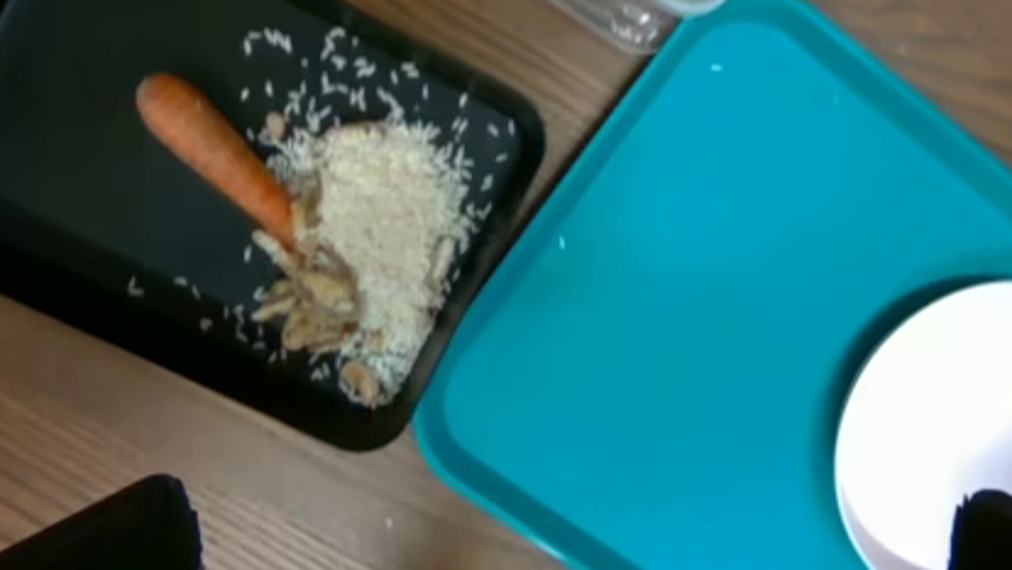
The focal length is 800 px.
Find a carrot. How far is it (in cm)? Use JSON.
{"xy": [187, 123], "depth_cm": 35.7}
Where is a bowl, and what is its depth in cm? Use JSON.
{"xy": [1001, 399], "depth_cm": 43.5}
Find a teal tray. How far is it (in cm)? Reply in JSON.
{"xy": [778, 201], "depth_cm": 41.5}
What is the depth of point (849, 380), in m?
0.43
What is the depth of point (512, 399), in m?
0.41
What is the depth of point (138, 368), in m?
0.39
